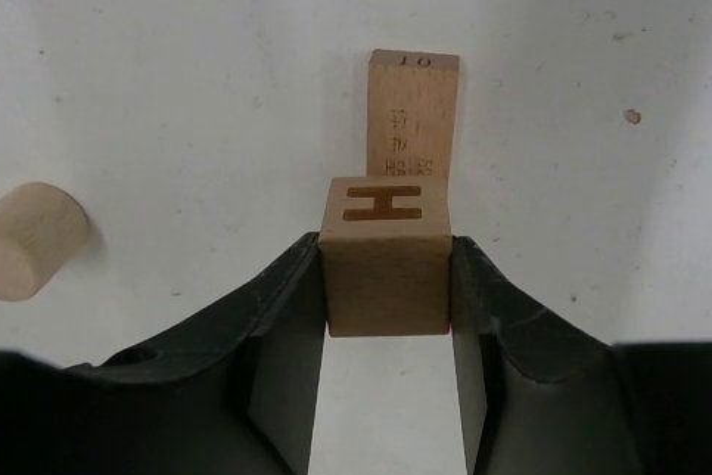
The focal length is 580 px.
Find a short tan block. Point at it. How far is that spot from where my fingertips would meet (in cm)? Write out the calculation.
Where the fingertips would meet: pixel (386, 248), depth ≈ 14.9 cm
Short tan block: pixel (386, 227), depth ≈ 13.3 cm
Ahead = object depth - fingertip depth = 13.3 - 14.9 = -1.6 cm
Right of the fingertips ≈ 0.1 cm
Down from the fingertips ≈ -0.6 cm
Total distance = √(ahead² + right² + down²) = √((-1.6)² + 0.1² + (-0.6)²) = 1.7 cm
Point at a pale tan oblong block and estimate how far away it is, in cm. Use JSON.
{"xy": [16, 244], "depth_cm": 17.6}
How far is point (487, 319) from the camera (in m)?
0.089
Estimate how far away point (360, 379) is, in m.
0.235
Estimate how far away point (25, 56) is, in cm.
17.5
